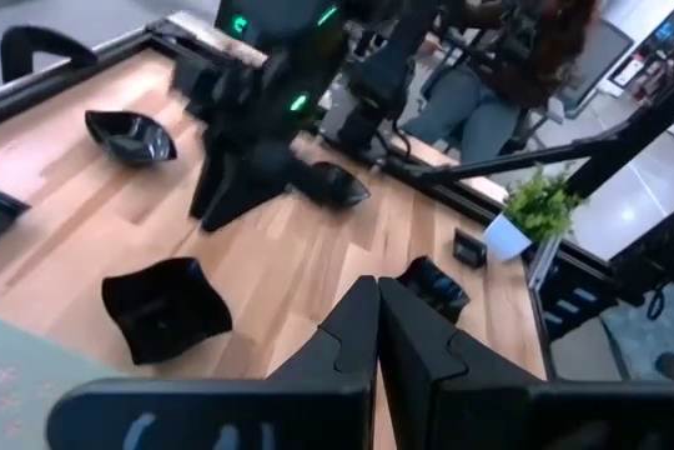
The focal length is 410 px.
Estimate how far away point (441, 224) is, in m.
0.682
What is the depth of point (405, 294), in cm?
9.4
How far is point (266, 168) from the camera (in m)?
0.280
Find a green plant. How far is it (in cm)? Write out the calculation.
Pixel: (539, 201)
Edge pixels: (528, 182), (566, 231)
Size in the image = sqrt((566 - 528)^2 + (231 - 182)^2) = 62 px
Actual size ≈ 9.3 cm
Distance from the camera = focal length * actual size / size in the image = 410 * 9.3 / 62 = 61.5 cm
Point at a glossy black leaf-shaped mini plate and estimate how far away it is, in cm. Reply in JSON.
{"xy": [130, 135], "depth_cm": 48.0}
